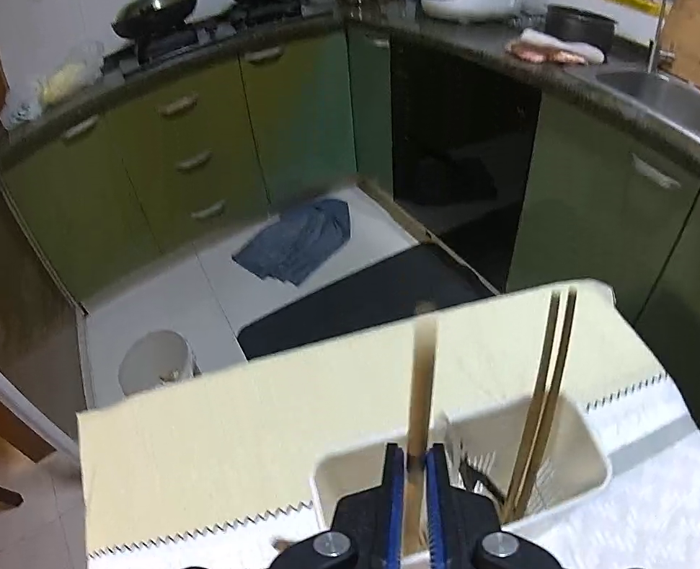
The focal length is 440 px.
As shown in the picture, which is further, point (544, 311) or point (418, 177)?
point (418, 177)

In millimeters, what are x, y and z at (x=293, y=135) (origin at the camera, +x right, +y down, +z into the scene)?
(-227, -579, 1645)

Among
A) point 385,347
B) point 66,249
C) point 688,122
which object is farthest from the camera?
point 66,249

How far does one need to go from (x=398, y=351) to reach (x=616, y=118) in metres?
0.652

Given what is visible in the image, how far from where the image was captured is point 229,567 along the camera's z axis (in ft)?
0.990

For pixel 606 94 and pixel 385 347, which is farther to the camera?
pixel 606 94

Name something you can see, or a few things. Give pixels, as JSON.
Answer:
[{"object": "wooden chopstick", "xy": [422, 381]}]

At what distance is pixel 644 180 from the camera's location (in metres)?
0.697

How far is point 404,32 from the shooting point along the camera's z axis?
117.0 centimetres

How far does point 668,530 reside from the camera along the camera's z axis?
263 mm

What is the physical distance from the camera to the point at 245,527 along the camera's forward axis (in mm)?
326

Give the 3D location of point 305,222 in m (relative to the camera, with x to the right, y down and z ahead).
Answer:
(-0.187, -0.257, 1.820)

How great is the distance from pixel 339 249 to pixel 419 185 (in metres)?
0.397

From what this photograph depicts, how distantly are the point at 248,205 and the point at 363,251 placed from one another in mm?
511

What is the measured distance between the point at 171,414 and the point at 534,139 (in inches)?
36.26

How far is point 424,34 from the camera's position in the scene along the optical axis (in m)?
1.091

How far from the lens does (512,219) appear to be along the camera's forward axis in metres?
1.134

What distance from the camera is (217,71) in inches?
52.36
